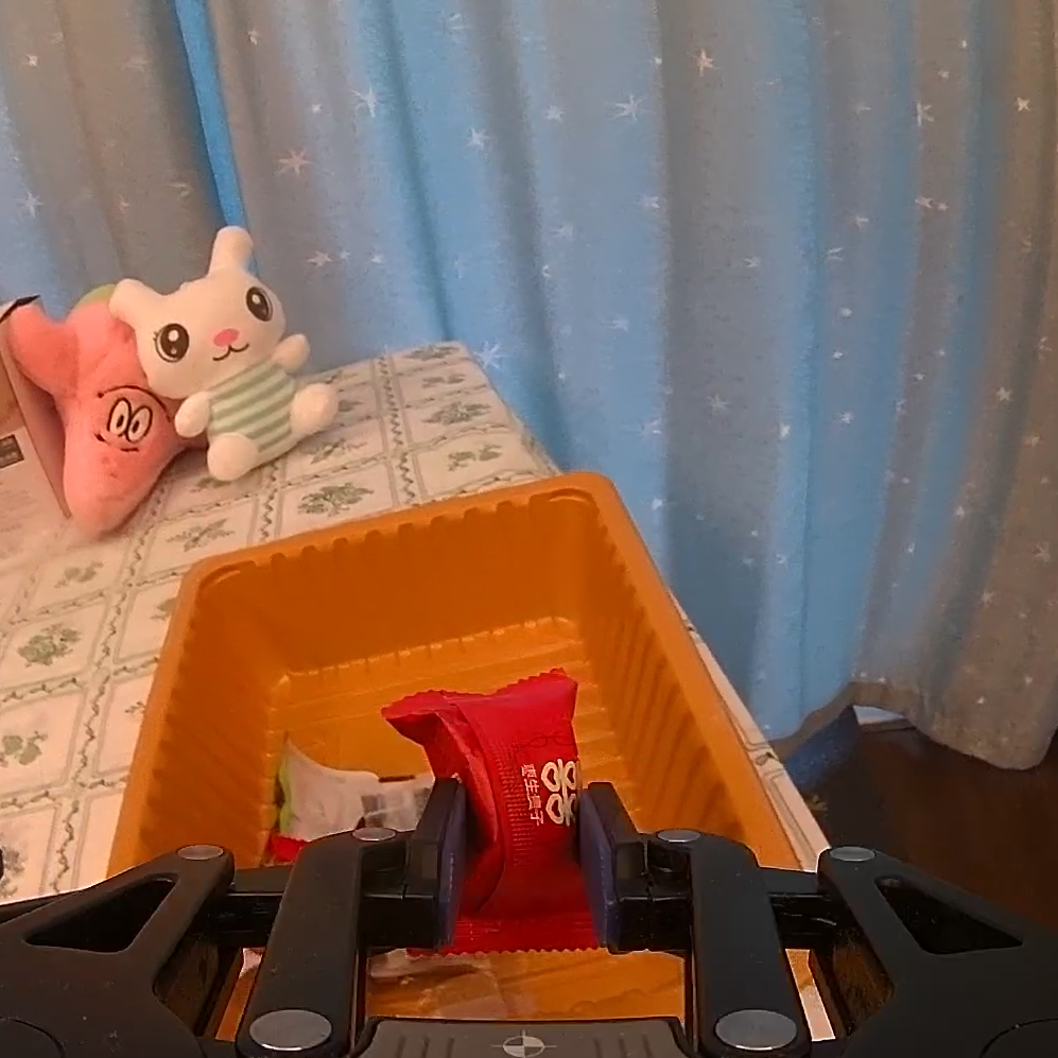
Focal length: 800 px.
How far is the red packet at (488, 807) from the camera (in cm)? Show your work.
Physical span ≈ 4.8 cm
Edges: (479, 695), (500, 949)
Span in the image = sqrt((500 - 479)^2 + (949 - 695)^2) = 255 px
Distance = focal length * physical span / span in the image = 800 * 4.8 / 255 = 15.1 cm
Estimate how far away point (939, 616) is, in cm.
107.0
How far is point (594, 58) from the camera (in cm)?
64.0
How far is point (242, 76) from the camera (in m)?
0.590
